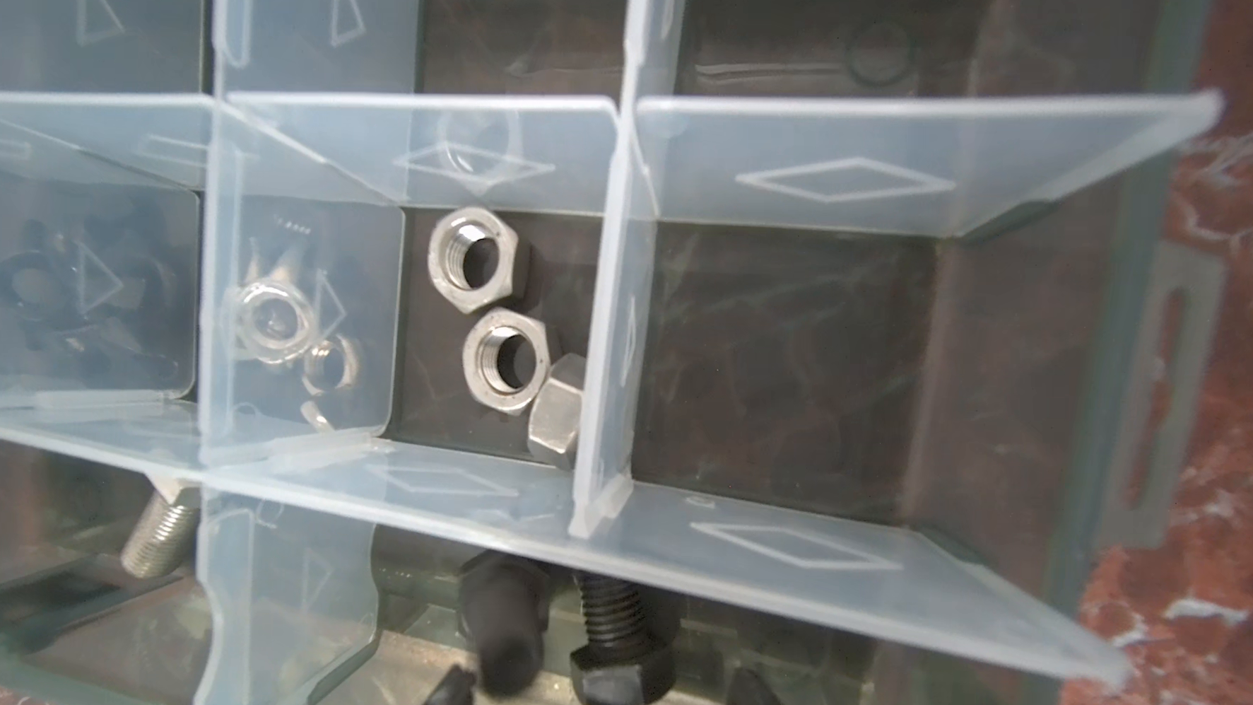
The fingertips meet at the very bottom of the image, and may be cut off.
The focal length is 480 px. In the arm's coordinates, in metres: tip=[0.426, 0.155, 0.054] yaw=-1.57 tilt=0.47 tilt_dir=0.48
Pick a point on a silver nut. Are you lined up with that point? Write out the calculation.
Silver nut: at (473, 233)
Going straight down, the gripper lands at: (609, 640)
Offset right in the image ≈ -0.039 m
Offset up in the image ≈ 0.094 m
Image right, in the arm's axes = (cos(yaw), sin(yaw)) = (cos(-1.57), sin(-1.57)) = (0.001, -1.000)
Image up, in the arm's axes = (-sin(yaw), cos(yaw)) = (1.000, 0.001)
Move = offset right × image right + offset up × image up = -0.039 × (0.001, -1.000) + 0.094 × (1.000, 0.001) = (0.094, 0.039) m
New position = tip + move = (0.426, 0.155) + (0.094, 0.039) = (0.520, 0.194) m
Length of the move = √(0.094² + 0.039²) = 0.102 m
Lined up (within 0.02 m)? 0.102 ≥ 0.02, so no
